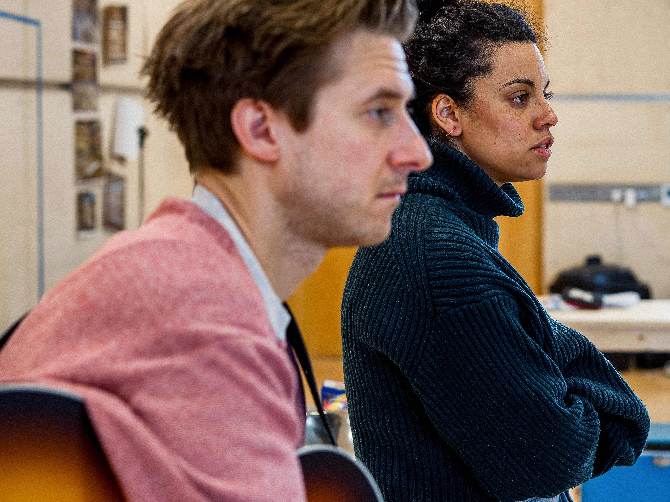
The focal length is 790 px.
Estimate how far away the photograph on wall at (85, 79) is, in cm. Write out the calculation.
Endpoints: (83, 49), (86, 110)
Actual size ≈ 24.9 cm
Size in the image = √((86 - 83)² + (110 - 49)²) = 61 px
Distance from the camera = focal length × actual size / size in the image = 790 × 24.9 / 61 = 322.5 cm
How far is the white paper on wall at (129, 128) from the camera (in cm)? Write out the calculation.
Endpoints: (131, 99), (125, 159)
Actual size ≈ 26.9 cm
Size in the image = √((131 - 125)² + (159 - 99)²) = 60 px
Distance from the camera = focal length × actual size / size in the image = 790 × 26.9 / 60 = 354.2 cm
